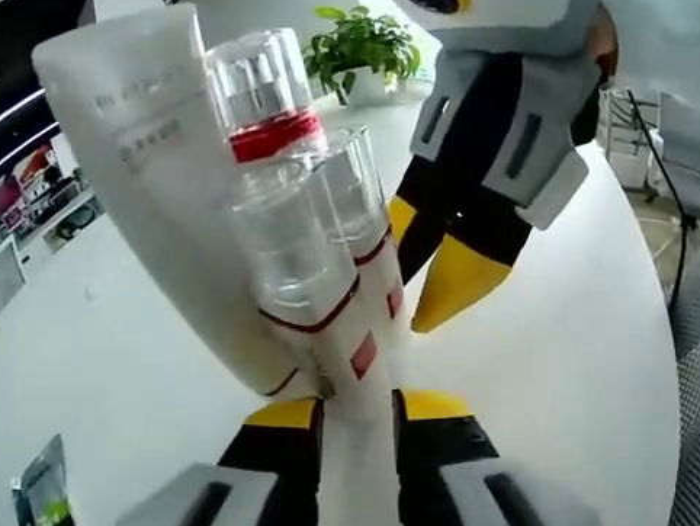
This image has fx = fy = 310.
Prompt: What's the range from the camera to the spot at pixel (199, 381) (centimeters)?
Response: 17.5 centimeters, roughly.

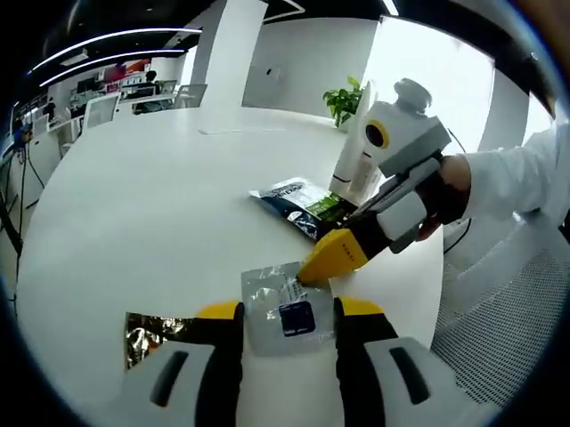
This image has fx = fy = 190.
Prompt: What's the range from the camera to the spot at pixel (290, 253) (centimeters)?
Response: 17.7 centimeters, roughly.

